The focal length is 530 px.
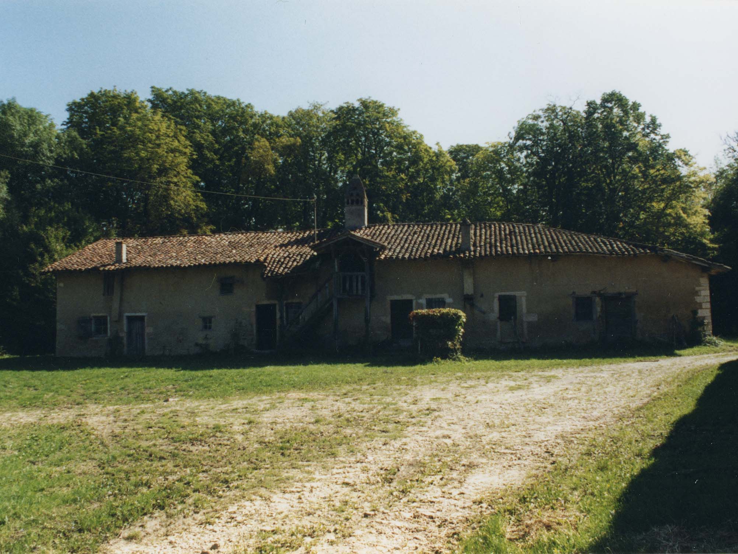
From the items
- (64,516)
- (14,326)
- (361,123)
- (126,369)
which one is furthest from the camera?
(361,123)

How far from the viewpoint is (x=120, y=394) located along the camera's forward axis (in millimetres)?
13423

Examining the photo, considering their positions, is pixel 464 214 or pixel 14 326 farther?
pixel 464 214

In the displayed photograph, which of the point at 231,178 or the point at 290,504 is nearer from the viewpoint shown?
the point at 290,504

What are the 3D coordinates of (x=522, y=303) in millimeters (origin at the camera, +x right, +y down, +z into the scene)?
(5914, 1029, 20361)

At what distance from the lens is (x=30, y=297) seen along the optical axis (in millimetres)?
29094

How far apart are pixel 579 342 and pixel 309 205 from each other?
70.0 ft

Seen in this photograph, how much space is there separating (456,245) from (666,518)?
676 inches

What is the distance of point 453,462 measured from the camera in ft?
22.5

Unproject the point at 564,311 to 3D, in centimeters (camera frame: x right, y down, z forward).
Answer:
(747, 133, 2017)

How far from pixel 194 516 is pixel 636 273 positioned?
61.8ft

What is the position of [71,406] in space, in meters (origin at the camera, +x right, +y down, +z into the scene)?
(-6.74, 2.93, 12.03)

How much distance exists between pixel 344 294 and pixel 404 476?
14.8m

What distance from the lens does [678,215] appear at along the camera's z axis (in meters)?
30.5

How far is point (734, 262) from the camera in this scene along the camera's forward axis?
2795 centimetres

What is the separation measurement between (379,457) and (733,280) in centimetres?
2717

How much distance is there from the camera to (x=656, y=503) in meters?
4.85

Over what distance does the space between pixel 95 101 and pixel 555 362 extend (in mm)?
33252

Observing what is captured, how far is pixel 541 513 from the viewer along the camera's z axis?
16.9 ft

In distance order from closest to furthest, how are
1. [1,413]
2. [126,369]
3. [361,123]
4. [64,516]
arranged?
[64,516], [1,413], [126,369], [361,123]

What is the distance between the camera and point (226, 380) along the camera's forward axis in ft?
47.7

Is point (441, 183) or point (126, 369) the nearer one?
point (126, 369)

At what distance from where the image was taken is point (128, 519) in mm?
5795
